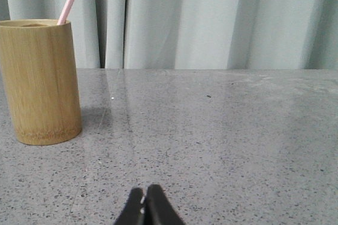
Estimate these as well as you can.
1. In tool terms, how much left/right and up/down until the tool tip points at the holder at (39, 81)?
0.111 metres left and 0.010 metres up
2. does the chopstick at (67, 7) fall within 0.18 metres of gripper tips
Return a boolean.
False
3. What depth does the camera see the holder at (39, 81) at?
0.301 metres
